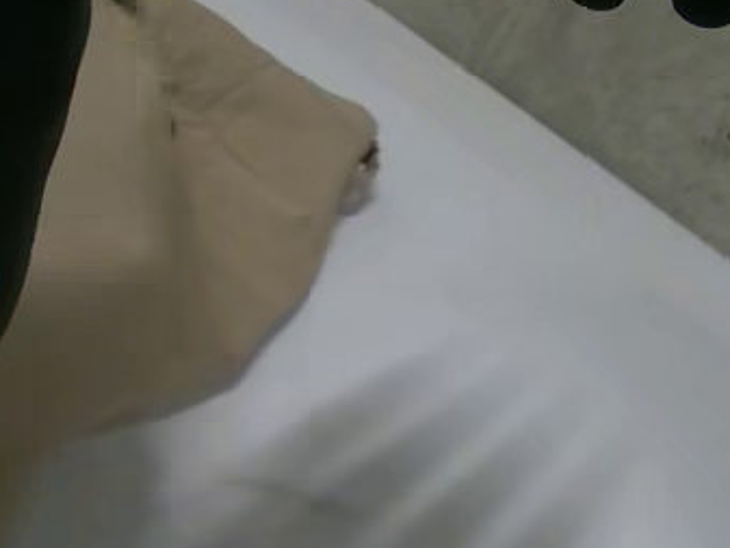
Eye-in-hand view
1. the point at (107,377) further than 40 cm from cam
No.
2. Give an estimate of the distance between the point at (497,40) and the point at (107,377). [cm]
~56.0 cm.
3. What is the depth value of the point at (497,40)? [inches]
~28.6 in.
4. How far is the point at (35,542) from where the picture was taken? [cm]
~20.7 cm.
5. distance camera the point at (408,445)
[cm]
~28.9 cm.
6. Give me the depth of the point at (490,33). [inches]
~28.7 in.
